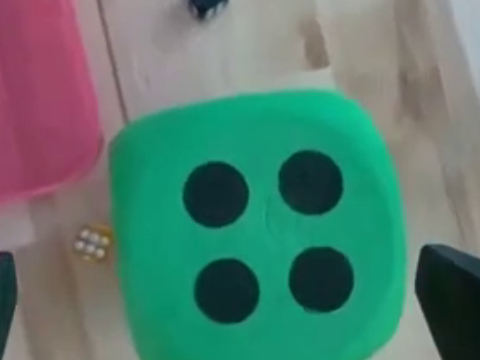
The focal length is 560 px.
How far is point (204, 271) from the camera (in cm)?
14.5
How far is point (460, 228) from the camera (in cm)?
22.8
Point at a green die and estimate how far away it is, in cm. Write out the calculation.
Location: (251, 237)
Edge pixels: (118, 256), (403, 222)
Size in the image = sqrt((403 - 118)^2 + (256 - 222)^2) = 287 px
Real size ≈ 7.6 cm
Depth = focal length * real size / size in the image = 560 * 7.6 / 287 = 14.8 cm
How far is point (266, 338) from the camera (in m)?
0.145
